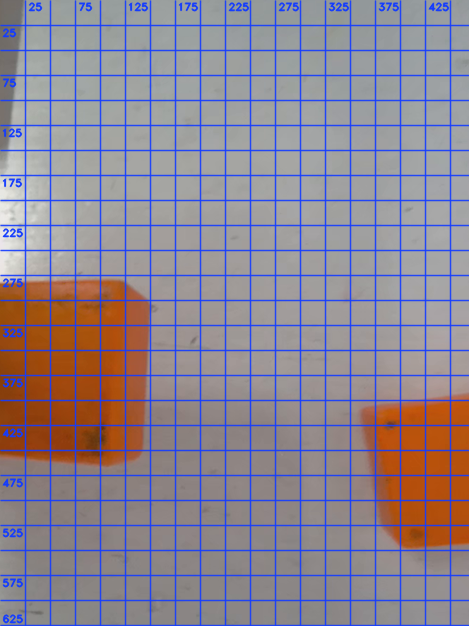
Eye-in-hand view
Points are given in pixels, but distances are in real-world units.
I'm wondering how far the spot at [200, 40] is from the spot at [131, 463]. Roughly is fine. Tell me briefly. I get 4 inches.
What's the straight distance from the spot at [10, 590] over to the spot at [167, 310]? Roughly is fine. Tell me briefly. Around 3 inches.
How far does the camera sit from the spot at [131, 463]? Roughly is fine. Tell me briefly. I'd estimate 4 inches.
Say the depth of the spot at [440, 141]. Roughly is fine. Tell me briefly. Roughly 5 inches.
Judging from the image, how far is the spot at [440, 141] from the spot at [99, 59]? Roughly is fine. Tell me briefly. Approximately 3 inches.
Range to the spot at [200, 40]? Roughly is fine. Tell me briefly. Its depth is about 5 inches.
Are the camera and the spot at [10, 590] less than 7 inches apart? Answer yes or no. yes
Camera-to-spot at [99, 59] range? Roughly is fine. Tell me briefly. Depth: 5 inches.
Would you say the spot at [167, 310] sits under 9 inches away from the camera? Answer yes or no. yes
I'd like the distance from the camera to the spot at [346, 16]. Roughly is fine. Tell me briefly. 5 inches from the camera.
